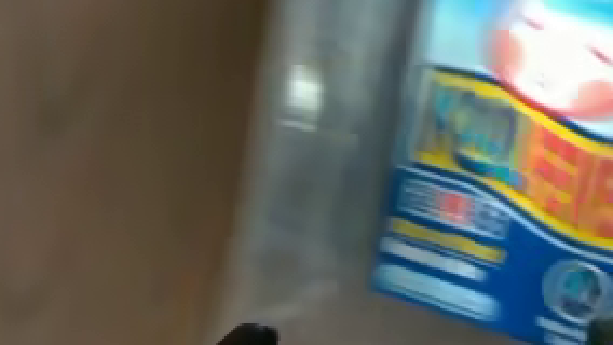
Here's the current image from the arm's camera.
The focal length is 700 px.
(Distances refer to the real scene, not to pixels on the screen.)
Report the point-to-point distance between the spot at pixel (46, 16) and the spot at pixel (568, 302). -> about 32 cm
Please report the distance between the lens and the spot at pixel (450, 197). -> about 25 cm
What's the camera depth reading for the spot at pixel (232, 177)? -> about 35 cm
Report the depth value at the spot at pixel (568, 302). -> about 23 cm
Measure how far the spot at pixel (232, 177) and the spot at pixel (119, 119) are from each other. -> about 8 cm
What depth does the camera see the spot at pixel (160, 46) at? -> about 36 cm
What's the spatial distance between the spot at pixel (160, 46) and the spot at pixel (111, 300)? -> about 14 cm
